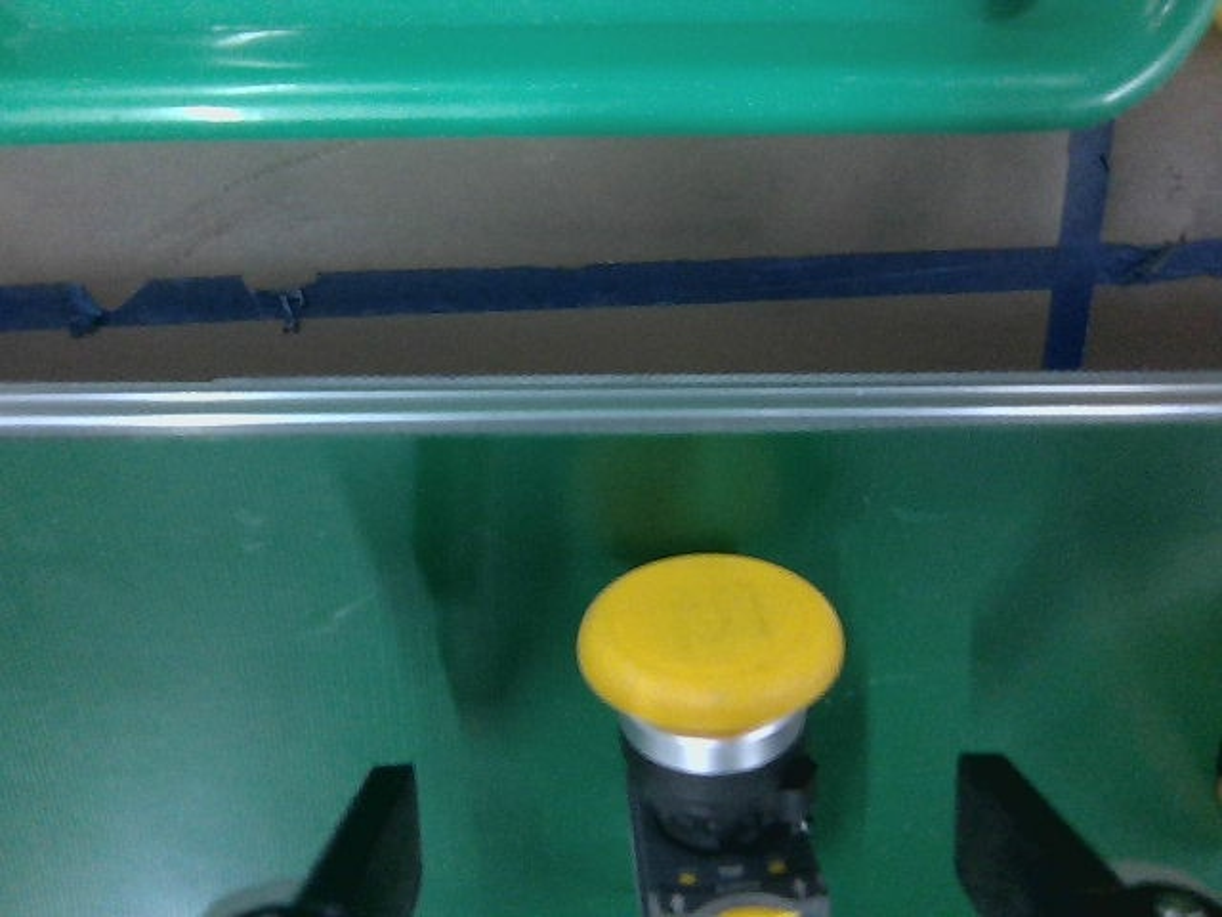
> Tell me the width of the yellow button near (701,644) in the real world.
0.042 meters
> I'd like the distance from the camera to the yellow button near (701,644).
0.140 meters
